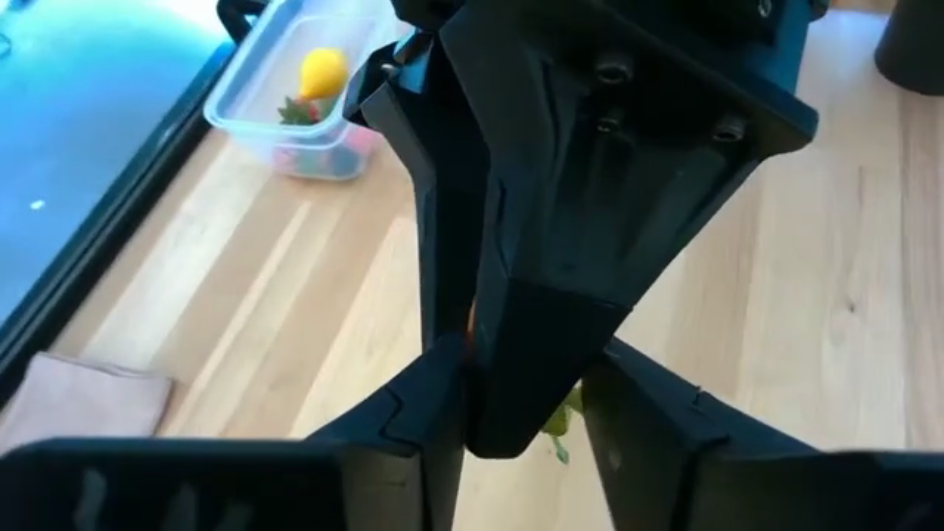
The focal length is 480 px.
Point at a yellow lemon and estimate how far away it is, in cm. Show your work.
Pixel: (322, 75)
Endpoints: (323, 49), (323, 96)
Span in pixels = 96 - 49 = 47 px
True span ≈ 4.6 cm
Depth = focal length * true span / span in pixels = 480 * 4.6 / 47 = 47.0 cm
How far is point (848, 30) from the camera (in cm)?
43.7
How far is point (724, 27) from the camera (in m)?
0.067
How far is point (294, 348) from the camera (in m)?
0.361
